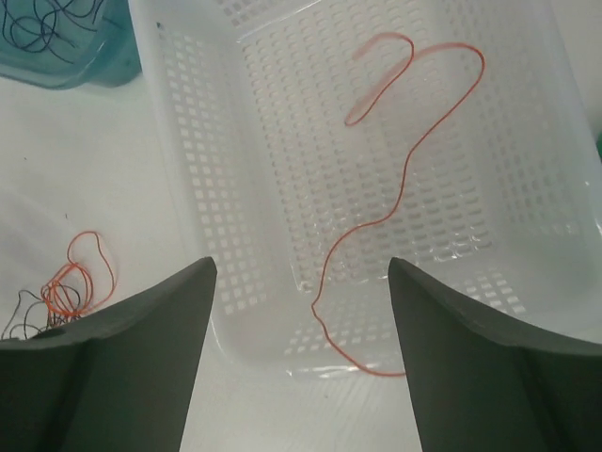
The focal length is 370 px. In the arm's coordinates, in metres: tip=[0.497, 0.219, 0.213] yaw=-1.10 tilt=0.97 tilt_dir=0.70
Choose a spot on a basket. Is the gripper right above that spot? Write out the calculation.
Basket: at (256, 80)
Spot straight below the gripper: (372, 259)
Error right in the image: about -0.112 m
Error up in the image: about 0.178 m
Image right, in the arm's axes = (cos(yaw), sin(yaw)) = (cos(-1.10), sin(-1.10)) = (0.454, -0.891)
Image up, in the arm's axes = (-sin(yaw), cos(yaw)) = (0.891, 0.454)
Move = error right * image right + error up * image up = -0.112 * (0.454, -0.891) + 0.178 * (0.891, 0.454) = (0.108, 0.181) m
New position = tip + move = (0.497, 0.219) + (0.108, 0.181) = (0.605, 0.400) m
Length of the move = sqrt(0.108^2 + 0.181^2) = 0.211 m
Lined up (within 0.02 m)? 0.211 >= 0.02, so no
